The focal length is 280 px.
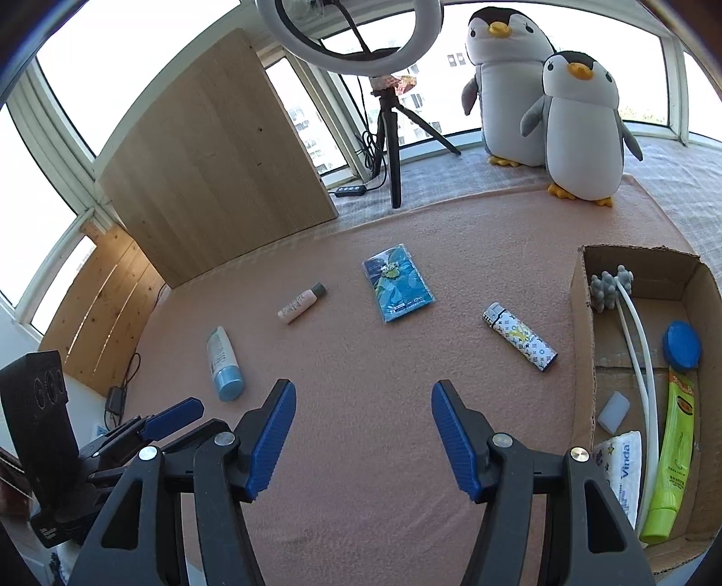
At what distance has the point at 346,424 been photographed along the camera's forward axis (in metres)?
0.253

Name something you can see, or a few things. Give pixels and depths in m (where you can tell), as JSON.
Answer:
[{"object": "grey cap", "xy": [319, 290], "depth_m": 0.360}, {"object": "patterned lighter", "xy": [520, 336], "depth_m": 0.219}, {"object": "blue lid", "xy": [682, 345]}, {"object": "tissue pack", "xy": [625, 469]}, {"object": "green tube", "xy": [673, 455]}, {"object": "blue packet", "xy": [397, 284], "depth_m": 0.319}]

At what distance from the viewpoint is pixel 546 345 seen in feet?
0.668

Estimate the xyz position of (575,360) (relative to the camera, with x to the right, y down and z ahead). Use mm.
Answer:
(186, 41, 189)

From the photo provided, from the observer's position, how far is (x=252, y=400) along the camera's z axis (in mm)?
317

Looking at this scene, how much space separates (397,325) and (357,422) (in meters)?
0.108

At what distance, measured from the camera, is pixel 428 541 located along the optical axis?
0.161 meters

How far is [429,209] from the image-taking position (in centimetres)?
38.3

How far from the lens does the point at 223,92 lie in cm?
31.1

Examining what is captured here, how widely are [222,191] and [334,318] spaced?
356 millimetres

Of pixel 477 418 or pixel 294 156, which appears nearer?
pixel 477 418

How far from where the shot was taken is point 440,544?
0.512 feet

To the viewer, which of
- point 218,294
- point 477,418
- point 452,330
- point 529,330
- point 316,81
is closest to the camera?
point 477,418

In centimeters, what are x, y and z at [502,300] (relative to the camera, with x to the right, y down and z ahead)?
(14.1, -1.3, 25.6)

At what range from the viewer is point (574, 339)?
7.87 inches

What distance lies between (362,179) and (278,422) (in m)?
0.531

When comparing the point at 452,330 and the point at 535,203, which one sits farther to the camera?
the point at 535,203

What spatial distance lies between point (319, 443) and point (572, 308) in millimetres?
281
